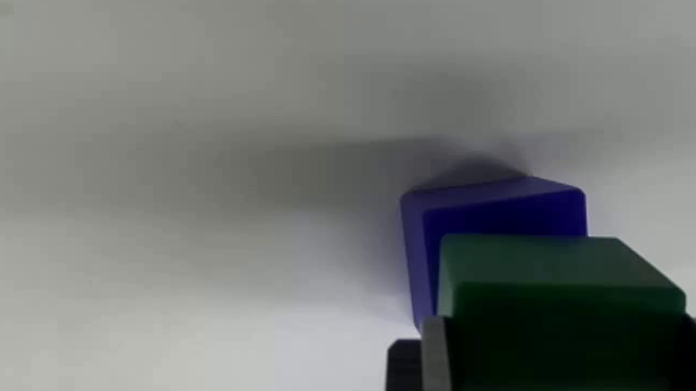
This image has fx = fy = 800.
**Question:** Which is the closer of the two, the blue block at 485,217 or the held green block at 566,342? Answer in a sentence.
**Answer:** In the depth comparison of the blue block at 485,217 and the held green block at 566,342, the closer one is the held green block.

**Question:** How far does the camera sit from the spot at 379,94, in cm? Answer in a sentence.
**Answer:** The spot at 379,94 appears at a camera distance of 26.6 centimeters.

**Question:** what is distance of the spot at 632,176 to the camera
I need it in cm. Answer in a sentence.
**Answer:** Looking through the camera, the spot at 632,176 is about 27.3 centimeters away.

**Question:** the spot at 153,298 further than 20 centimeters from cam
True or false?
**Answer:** True

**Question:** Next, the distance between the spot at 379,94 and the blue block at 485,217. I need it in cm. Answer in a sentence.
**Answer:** The spot at 379,94 and the blue block at 485,217 are 6.6 centimeters apart.

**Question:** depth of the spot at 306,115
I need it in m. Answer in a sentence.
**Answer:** Along the camera's viewing axis, the spot at 306,115 is 0.265 meters out.

